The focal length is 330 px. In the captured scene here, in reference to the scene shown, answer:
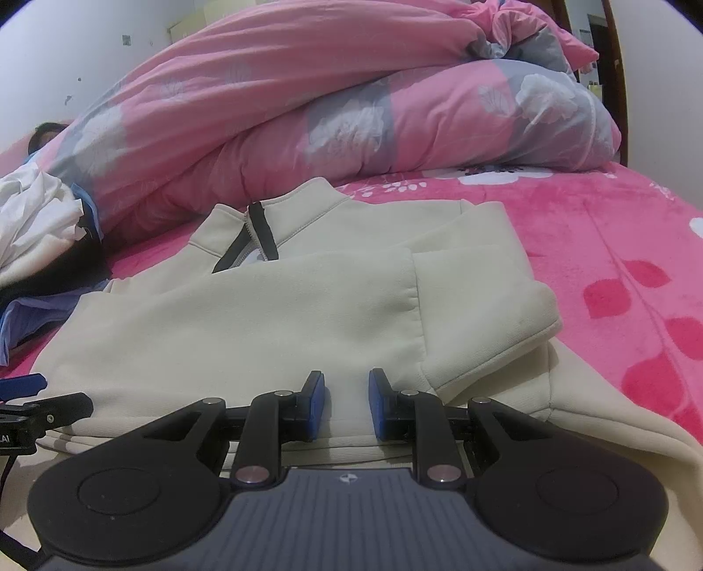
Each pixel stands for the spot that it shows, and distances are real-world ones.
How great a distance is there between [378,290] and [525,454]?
0.120m

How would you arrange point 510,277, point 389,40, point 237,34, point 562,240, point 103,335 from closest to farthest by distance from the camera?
point 510,277
point 103,335
point 562,240
point 237,34
point 389,40

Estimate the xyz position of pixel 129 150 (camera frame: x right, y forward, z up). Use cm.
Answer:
(-33.5, 37.6, 23.1)

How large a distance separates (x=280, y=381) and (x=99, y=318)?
235 mm

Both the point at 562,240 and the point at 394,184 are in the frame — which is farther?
the point at 394,184

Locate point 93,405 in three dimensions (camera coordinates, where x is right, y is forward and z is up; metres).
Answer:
(-0.143, 0.134, -0.057)

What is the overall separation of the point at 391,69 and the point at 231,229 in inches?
14.15

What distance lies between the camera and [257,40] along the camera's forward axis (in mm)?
332

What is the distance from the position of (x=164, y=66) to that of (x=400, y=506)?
22.06 inches

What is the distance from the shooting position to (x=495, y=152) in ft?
1.435

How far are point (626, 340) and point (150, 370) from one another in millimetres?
278

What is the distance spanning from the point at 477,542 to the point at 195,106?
51.3 cm

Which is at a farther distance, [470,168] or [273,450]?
[470,168]

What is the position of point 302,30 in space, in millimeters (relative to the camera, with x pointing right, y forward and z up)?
(-65, 332, 374)

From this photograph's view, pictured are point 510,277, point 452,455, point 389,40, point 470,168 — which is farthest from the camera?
point 470,168

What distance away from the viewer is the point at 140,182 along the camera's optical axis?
0.427 m

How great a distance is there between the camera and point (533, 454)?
5.8 centimetres

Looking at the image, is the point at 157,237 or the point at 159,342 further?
the point at 157,237

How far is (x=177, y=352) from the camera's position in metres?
0.165

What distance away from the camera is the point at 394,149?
1.430 ft

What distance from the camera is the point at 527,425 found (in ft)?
0.232

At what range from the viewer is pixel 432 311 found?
0.157m

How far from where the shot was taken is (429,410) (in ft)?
0.284
